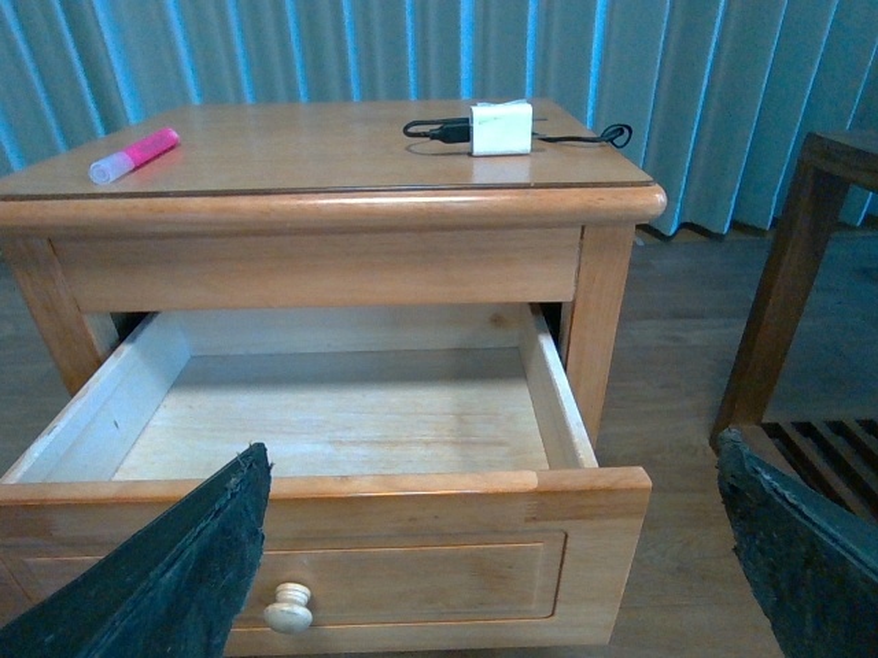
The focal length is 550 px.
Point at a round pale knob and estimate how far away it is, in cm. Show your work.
Location: (288, 617)
Edge pixels: (265, 608), (307, 608)
Size in pixels = 307 - 265 = 42 px
Actual size ≈ 2.1 cm
Distance from the camera = focal length · actual size / size in pixels = 550 · 2.1 / 42 = 27.5 cm
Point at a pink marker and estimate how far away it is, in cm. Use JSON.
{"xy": [162, 140], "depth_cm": 45.7}
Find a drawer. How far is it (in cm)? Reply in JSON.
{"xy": [446, 514], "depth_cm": 25.9}
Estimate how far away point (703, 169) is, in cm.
173.1
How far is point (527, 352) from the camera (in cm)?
48.4
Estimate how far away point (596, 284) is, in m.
0.41
